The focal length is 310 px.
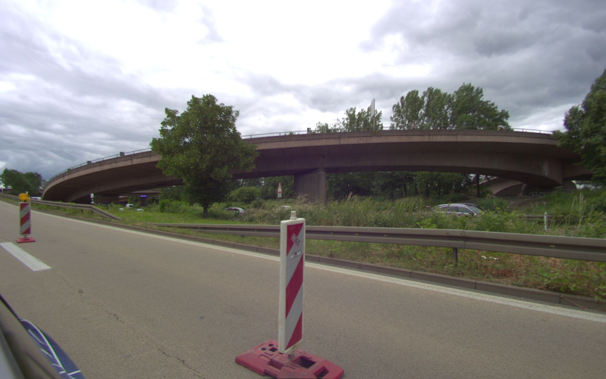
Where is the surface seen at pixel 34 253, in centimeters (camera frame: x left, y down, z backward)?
(673, 160, -802)

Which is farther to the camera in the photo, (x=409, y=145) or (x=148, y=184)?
(x=148, y=184)

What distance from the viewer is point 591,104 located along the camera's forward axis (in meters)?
30.7

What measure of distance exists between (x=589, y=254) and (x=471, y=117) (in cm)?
5417

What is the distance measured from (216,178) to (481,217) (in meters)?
13.5

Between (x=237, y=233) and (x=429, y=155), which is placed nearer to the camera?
(x=237, y=233)

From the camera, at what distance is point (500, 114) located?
169ft

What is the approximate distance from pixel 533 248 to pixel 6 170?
10320 centimetres

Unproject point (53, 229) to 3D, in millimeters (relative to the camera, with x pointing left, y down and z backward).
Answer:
(10549, 1708, -13589)

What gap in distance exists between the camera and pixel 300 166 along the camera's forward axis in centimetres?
3487

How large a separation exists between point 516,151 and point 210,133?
38.3 metres

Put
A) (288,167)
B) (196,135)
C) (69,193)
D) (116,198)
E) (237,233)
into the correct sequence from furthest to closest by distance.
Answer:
(69,193) > (116,198) > (288,167) > (196,135) > (237,233)

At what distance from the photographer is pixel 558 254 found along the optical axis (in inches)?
175

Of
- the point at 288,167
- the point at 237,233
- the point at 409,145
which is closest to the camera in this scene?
the point at 237,233

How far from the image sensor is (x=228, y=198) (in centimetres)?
2010

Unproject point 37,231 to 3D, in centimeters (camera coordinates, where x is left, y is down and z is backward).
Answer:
(1055, 170, -1275)

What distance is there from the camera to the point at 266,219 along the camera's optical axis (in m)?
15.7

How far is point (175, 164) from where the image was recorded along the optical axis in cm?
1629

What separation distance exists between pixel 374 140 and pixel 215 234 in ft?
78.2

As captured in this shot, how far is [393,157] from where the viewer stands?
35.0 metres

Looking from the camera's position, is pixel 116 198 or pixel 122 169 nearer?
pixel 122 169

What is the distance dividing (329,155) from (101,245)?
27.6 meters

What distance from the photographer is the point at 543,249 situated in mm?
4663
